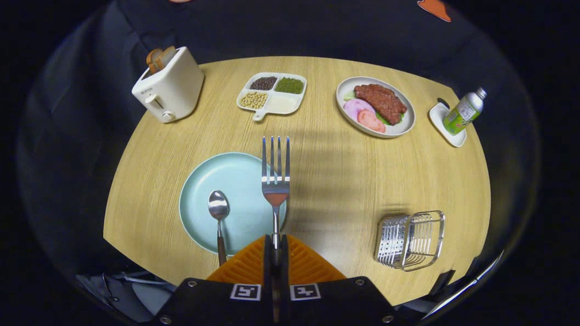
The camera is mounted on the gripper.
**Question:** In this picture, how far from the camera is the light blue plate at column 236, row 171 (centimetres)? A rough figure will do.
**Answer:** 34 cm

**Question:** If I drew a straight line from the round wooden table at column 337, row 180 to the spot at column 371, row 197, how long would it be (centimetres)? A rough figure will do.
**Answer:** 8 cm

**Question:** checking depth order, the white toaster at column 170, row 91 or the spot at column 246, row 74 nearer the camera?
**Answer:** The white toaster at column 170, row 91

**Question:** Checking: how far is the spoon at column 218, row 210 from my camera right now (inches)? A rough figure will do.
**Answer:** 12 in

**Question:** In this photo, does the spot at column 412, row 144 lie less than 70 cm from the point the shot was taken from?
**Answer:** Yes

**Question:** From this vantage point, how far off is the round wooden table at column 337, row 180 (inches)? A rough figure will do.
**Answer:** 13 in

